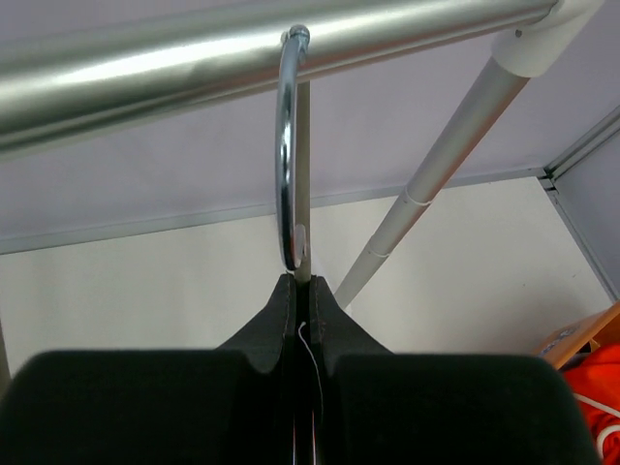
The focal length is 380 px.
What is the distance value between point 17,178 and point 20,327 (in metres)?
0.20

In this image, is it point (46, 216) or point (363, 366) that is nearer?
point (363, 366)

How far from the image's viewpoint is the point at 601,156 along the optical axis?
729mm

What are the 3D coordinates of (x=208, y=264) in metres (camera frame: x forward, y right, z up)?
(0.568, -0.155, -0.043)

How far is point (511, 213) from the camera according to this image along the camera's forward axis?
28.38 inches

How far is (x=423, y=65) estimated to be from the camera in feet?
1.47

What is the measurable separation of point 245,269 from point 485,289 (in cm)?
40.1

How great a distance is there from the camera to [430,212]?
68.6cm

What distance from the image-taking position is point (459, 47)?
0.44 m

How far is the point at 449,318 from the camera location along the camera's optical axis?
598 millimetres

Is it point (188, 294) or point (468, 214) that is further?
point (468, 214)

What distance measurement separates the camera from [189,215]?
59.8 centimetres

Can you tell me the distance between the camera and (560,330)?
0.56 metres

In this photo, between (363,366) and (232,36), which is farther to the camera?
(232,36)

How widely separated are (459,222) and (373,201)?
165 millimetres

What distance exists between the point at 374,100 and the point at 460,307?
0.36m

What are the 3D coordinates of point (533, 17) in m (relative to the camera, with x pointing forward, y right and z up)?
(0.121, 0.072, 0.071)

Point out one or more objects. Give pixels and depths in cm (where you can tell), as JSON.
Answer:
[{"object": "rail", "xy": [194, 58], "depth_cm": 7.7}, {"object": "metal hook", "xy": [285, 145]}]
